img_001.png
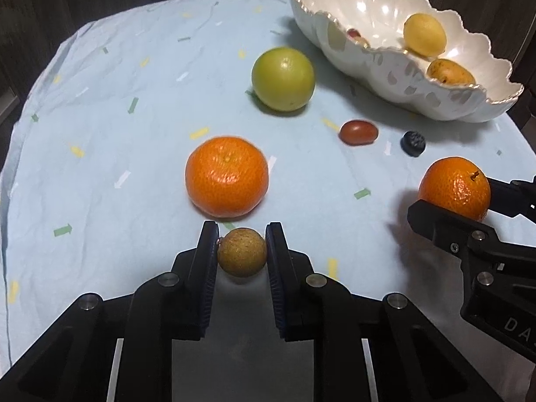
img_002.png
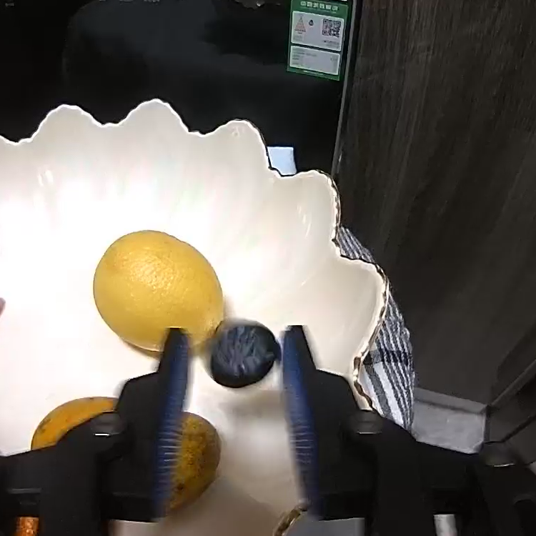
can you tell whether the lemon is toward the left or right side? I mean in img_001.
right
